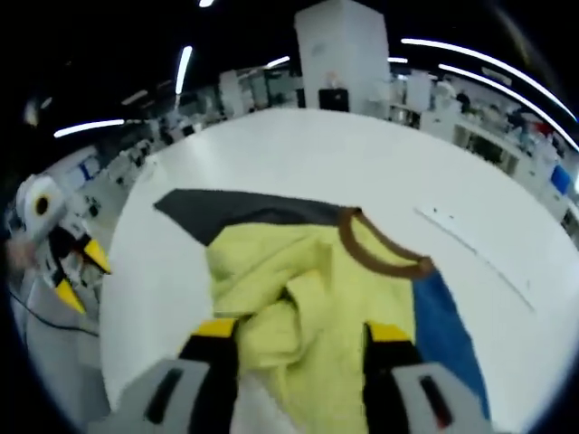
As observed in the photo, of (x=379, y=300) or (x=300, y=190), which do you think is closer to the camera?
(x=379, y=300)

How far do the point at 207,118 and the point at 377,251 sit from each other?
5.69 m

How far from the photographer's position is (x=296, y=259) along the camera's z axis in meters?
0.17

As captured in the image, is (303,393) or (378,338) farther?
(303,393)

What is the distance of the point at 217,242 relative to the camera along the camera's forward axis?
222 millimetres

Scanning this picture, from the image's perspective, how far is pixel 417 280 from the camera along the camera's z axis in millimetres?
177

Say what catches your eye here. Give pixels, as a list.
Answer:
- pale strip (470, 249)

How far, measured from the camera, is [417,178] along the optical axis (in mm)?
339

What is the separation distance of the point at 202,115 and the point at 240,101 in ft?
3.87

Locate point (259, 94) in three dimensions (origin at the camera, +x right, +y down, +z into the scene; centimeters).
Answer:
(-113.6, -408.4, 434.5)

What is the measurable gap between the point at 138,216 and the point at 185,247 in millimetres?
288

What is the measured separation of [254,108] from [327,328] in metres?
6.02

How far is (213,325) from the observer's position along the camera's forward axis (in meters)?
0.09

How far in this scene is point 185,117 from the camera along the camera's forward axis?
12.061ft

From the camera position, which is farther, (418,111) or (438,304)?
(418,111)

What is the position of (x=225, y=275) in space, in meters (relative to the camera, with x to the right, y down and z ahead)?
(-0.074, 0.042, 0.181)

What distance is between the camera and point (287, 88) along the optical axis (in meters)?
4.12

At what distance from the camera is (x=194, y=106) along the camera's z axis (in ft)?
12.13
